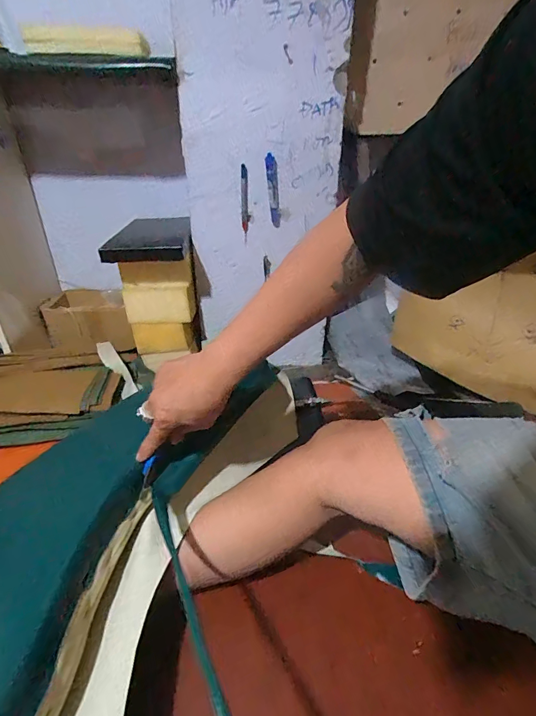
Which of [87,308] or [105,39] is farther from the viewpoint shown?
[87,308]

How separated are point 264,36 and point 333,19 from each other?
0.395ft

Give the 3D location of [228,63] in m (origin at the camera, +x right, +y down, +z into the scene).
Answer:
(-0.071, -0.527, 0.701)

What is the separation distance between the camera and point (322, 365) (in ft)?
3.445

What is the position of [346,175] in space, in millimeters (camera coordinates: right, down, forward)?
(182, -424, 910)

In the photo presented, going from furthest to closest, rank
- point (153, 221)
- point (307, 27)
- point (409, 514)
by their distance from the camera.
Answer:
point (153, 221), point (307, 27), point (409, 514)

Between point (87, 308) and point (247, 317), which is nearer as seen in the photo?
point (247, 317)

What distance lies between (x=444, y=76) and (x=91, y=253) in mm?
1002

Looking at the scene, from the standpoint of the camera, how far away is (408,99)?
0.848m

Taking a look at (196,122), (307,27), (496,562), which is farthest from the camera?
(196,122)

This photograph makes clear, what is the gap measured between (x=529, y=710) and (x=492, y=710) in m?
0.045

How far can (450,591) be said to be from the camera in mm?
413

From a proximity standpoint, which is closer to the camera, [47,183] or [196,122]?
[196,122]

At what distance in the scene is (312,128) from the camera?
77.0cm

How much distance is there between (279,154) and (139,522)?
706 millimetres

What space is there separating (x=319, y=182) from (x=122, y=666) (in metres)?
0.843

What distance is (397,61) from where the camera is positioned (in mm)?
807

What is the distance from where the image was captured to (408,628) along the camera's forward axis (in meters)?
0.574

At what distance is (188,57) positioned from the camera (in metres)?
0.691

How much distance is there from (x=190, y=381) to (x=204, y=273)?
500 millimetres

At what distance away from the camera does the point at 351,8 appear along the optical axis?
2.227ft

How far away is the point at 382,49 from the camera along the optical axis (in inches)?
30.95

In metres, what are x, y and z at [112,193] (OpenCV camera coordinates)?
(-0.406, -0.429, 1.022)
